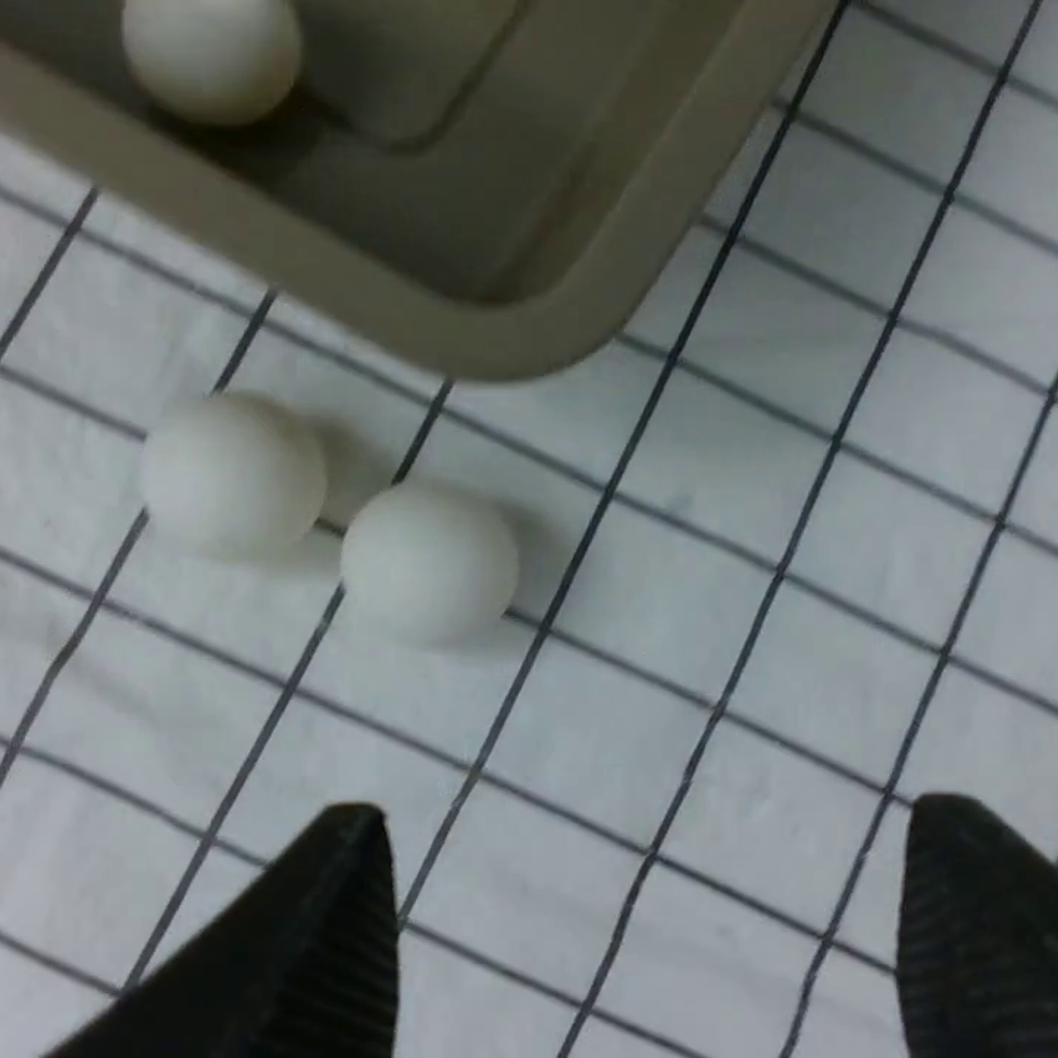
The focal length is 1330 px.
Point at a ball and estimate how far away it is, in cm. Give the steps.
Position in the image: (229, 453)
Endpoints: (141, 476), (325, 476)
Apparent size = 325 - 141 = 184 px
Physical size ≈ 3.9 cm
Depth = focal length · physical size / apparent size = 1330 · 3.9 / 184 = 28.2 cm
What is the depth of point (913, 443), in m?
0.35
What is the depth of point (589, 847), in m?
0.32
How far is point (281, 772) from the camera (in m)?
0.31
